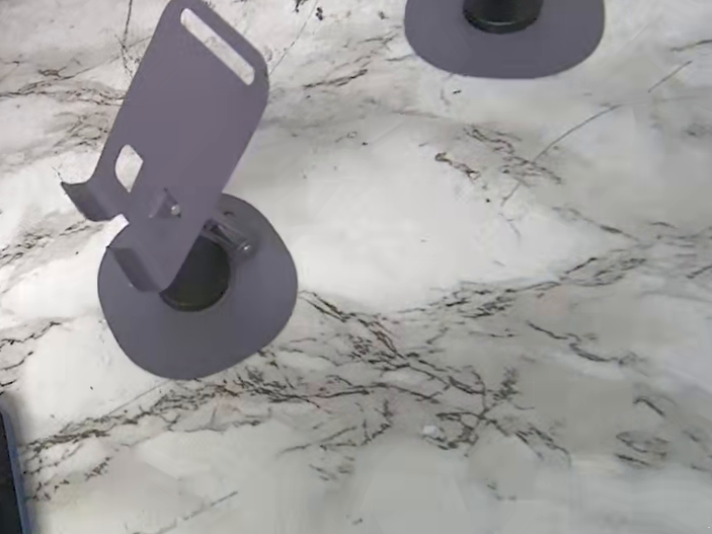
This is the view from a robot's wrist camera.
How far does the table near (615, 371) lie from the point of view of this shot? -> I'd say 11.5 inches.
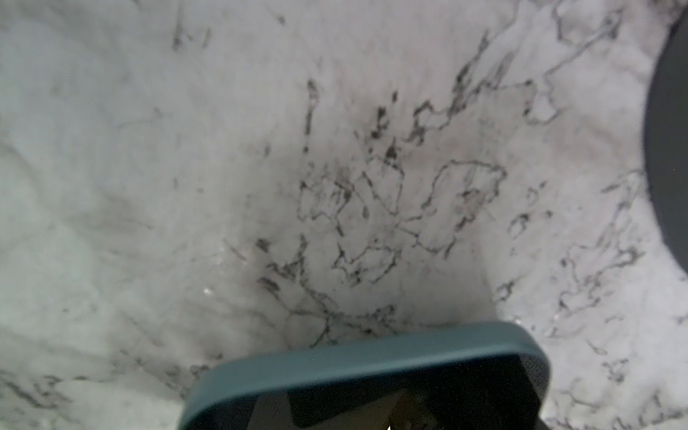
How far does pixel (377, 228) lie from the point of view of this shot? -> I'd say 3.0 inches.
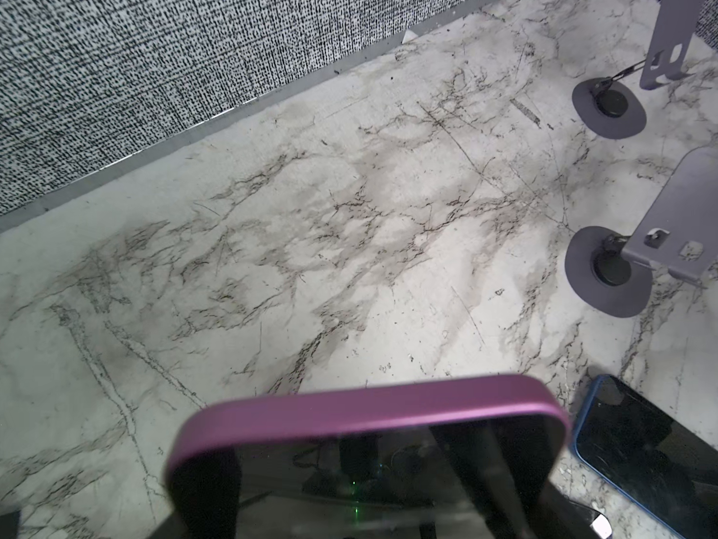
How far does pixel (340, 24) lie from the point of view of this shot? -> I'd say 14.2 inches.
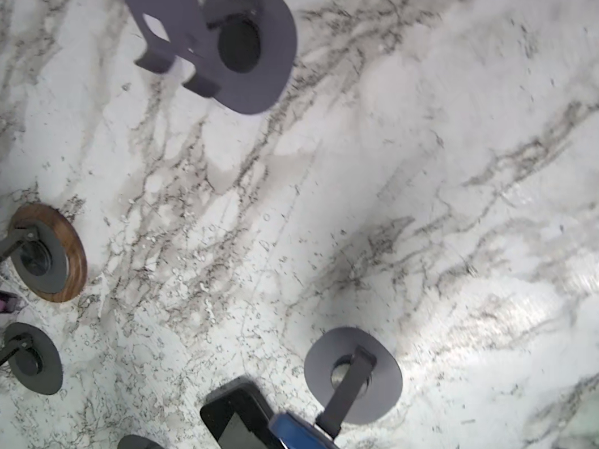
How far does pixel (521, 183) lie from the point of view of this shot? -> I'd say 9.4 inches.
